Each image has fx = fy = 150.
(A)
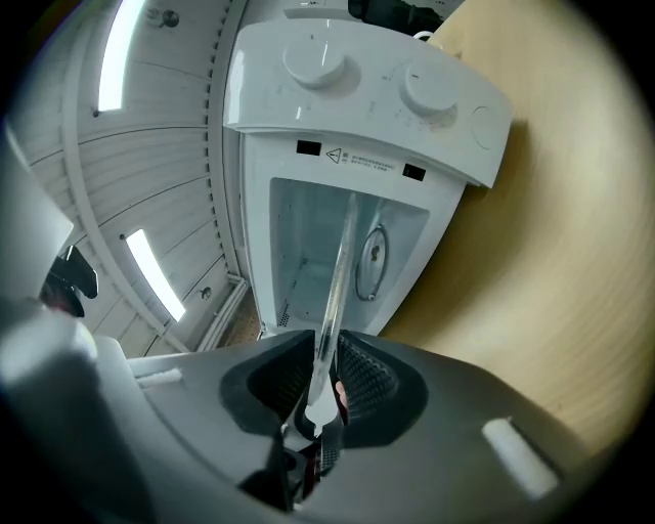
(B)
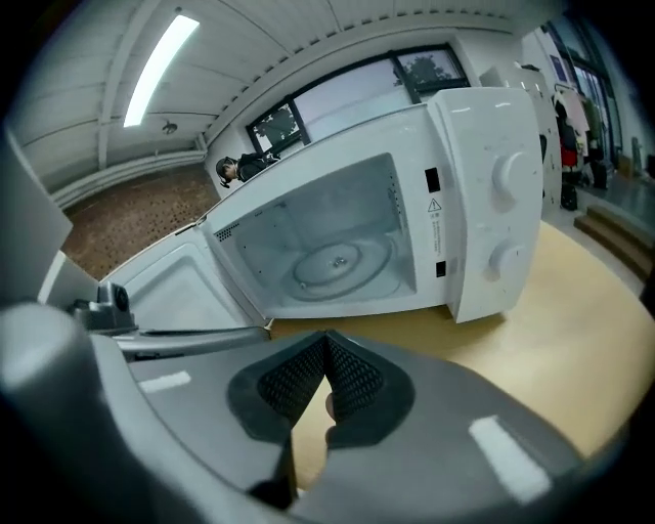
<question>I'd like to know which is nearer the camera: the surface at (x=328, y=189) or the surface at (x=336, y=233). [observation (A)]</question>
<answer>the surface at (x=328, y=189)</answer>
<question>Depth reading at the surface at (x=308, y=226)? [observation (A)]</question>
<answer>44.1 cm</answer>
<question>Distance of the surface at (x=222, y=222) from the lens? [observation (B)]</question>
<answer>21.4 cm</answer>
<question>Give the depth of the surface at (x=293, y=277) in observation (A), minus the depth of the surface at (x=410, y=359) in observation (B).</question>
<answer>34.0 cm</answer>
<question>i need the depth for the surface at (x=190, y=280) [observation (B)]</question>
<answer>19.1 cm</answer>
